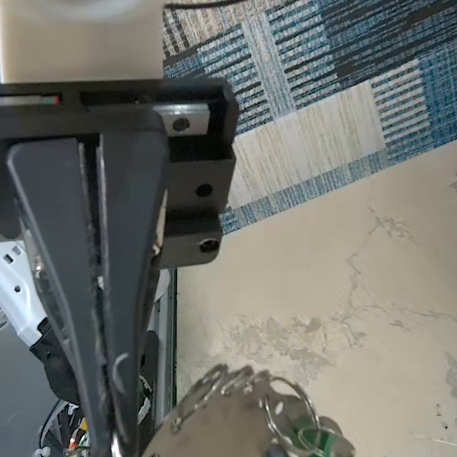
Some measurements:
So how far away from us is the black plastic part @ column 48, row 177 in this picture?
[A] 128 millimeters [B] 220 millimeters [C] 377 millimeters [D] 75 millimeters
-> [A]
